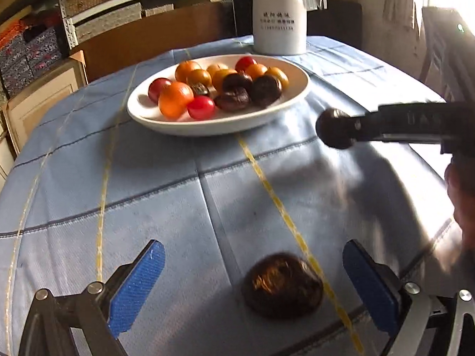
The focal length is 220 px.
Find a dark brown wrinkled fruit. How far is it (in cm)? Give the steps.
Location: (235, 100)
Edge pixels: (217, 106), (248, 95)
Apparent size = √((248 - 217)² + (106 - 95)²) = 33 px
True size ≈ 3.8 cm
Distance = focal length × true size / apparent size = 220 × 3.8 / 33 = 25.3 cm
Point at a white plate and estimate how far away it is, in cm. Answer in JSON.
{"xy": [142, 110], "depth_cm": 26.2}
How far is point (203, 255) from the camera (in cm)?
14.7
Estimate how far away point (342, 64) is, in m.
0.427
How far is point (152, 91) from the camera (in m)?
0.272
